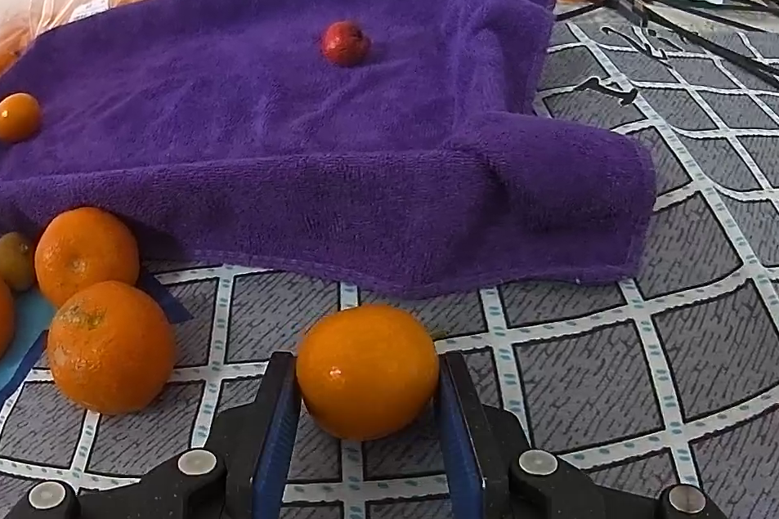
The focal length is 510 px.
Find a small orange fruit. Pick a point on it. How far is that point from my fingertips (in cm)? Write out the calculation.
Where the fingertips would meet: at (371, 378), depth ~ 12.9 cm
Small orange fruit: at (368, 363), depth ~ 10.1 cm
Ahead = object depth - fingertip depth = 10.1 - 12.9 = -2.8 cm
Right of the fingertips ~ -0.1 cm
Down from the fingertips ~ -1.1 cm
Total distance = sqrt(ahead**2 + right**2 + down**2) = sqrt((-2.8)**2 + (-0.1)**2 + (-1.1)**2) = 3.0 cm
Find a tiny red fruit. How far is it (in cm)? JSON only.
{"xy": [346, 46], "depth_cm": 23.4}
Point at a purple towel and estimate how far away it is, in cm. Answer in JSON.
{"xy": [195, 112], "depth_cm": 24.0}
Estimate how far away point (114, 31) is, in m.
0.316
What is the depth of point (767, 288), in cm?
11.3
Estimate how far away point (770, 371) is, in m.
0.102
